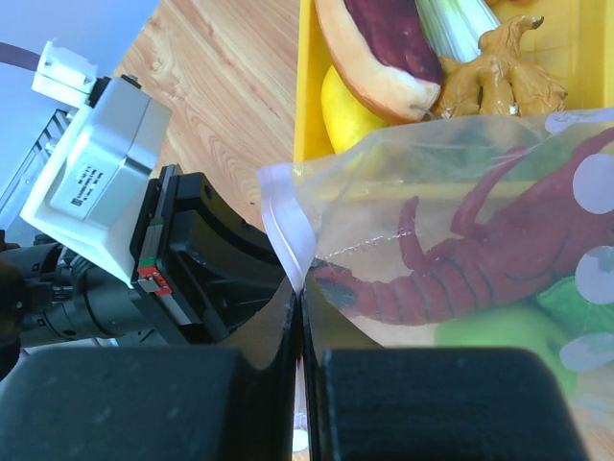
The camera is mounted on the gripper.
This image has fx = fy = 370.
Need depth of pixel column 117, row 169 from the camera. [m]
0.122 m
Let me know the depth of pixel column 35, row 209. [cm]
12.3 cm
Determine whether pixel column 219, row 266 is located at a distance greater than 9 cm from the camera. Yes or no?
yes
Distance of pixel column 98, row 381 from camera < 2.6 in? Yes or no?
yes
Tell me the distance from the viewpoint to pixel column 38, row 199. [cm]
12.4 cm
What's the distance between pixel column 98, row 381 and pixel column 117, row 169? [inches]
4.1 in
